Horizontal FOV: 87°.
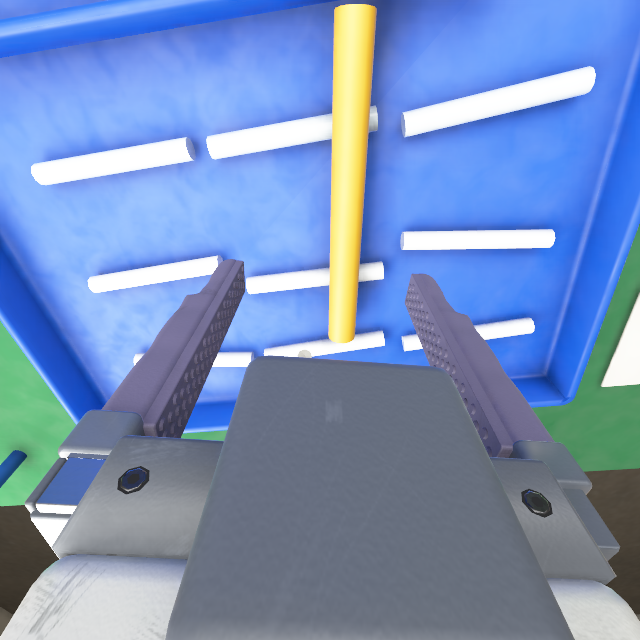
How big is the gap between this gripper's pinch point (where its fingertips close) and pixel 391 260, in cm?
19.8

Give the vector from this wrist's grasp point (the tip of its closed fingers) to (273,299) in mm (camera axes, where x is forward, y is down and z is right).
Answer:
(206, -4, -55)

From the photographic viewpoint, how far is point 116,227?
0.333 metres

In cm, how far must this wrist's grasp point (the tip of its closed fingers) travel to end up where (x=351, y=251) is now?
13.7

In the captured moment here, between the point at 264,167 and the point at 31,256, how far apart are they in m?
0.264

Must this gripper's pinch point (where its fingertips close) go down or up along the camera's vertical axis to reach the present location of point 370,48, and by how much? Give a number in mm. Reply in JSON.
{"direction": "up", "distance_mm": 163}

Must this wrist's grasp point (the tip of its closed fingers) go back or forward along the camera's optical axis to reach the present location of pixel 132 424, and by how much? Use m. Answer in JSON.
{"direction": "back", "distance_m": 0.094}

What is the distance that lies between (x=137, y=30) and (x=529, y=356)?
492 mm

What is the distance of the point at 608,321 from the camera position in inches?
15.51

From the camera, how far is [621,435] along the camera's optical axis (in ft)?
1.628

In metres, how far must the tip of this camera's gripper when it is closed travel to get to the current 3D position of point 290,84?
0.200

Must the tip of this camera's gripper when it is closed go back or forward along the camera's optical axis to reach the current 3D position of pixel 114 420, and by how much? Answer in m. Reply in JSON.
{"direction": "back", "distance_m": 0.094}

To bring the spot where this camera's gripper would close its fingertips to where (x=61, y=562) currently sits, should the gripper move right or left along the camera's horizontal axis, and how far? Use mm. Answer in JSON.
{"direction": "left", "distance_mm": 38}

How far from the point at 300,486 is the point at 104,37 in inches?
13.82

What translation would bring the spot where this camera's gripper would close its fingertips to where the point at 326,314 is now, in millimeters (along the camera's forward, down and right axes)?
(215, 13, 4)

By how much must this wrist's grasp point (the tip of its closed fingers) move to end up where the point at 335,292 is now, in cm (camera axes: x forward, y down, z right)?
(15.2, -0.7, 1.1)

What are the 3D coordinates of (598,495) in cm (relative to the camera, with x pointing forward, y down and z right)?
(180.1, 93.6, 148.5)

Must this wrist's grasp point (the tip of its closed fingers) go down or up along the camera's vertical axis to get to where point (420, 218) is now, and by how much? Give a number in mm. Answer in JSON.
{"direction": "up", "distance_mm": 79}

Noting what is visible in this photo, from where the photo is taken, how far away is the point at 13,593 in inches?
101.45

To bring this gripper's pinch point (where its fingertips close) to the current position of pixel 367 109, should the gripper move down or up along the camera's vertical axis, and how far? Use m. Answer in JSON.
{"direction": "up", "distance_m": 0.134}
